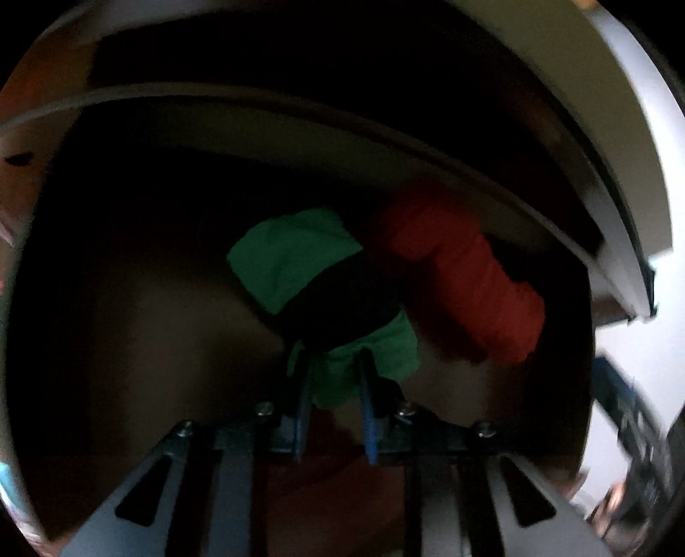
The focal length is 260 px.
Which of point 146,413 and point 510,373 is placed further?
point 510,373

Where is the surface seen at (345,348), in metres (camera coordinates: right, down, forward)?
(0.005, 0.028, 0.130)

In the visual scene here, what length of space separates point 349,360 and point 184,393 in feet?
0.29

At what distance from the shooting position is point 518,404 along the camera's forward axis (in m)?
0.20

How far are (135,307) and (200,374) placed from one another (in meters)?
0.05

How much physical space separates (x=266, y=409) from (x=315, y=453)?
0.213 feet

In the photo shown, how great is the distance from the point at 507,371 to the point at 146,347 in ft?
0.92

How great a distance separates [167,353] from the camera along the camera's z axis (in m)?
0.12

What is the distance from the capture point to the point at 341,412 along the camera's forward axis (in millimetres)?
138

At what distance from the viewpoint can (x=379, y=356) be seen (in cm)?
13.2

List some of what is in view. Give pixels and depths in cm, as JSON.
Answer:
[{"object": "drawer", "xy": [141, 343], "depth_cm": 11.0}, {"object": "green underwear", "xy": [300, 262], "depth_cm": 12.6}]

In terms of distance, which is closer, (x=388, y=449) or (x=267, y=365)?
(x=388, y=449)

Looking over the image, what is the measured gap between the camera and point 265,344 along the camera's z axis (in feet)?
0.45

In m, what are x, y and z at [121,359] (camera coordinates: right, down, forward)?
(-0.115, 0.035, 0.102)

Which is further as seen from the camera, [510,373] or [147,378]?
[510,373]

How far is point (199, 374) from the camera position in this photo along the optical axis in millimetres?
119

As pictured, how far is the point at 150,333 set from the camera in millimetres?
113

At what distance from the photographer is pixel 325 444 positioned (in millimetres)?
129
